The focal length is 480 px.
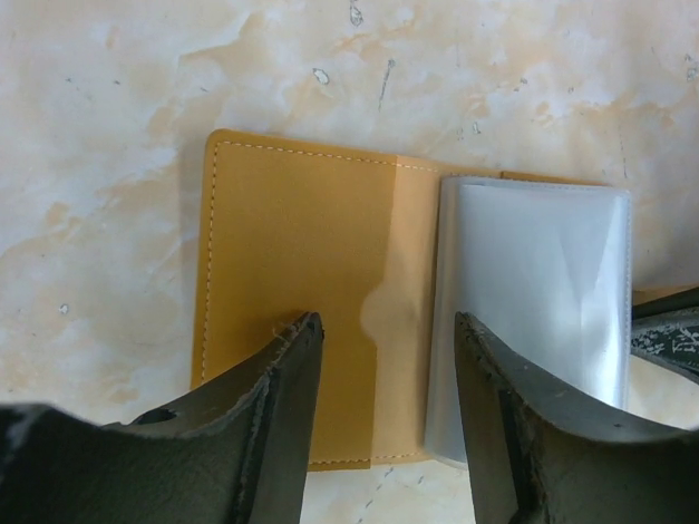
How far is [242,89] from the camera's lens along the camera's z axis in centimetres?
15.0

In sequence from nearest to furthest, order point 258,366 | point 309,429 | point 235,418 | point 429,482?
point 235,418 → point 258,366 → point 309,429 → point 429,482

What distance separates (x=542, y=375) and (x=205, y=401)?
2.50 inches

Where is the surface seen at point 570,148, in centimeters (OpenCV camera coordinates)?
(8.7, -4.5, 18.3)

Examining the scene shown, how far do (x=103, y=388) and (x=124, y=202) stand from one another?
0.053 metres

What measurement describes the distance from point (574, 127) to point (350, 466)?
0.152 meters

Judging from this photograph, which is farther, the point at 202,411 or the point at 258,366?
the point at 258,366

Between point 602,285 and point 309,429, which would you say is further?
point 602,285

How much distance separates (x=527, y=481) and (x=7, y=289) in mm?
137

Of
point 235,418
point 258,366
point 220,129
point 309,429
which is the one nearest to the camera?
point 235,418

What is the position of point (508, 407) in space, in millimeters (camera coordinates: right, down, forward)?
(27, 25, 80)

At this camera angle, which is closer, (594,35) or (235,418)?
(235,418)

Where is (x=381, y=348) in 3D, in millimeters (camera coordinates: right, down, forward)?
(11, 29, 162)

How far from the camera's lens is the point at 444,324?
0.531 feet

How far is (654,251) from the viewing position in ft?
0.643

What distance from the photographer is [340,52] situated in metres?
0.157

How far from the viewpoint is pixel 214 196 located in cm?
14.7

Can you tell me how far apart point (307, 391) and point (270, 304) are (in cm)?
4.0

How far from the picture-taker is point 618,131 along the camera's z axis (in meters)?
0.189

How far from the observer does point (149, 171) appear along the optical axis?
0.143 meters

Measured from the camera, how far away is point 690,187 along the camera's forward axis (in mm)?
201

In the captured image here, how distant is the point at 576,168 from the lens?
0.184 m

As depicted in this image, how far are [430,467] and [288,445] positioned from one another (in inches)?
3.56
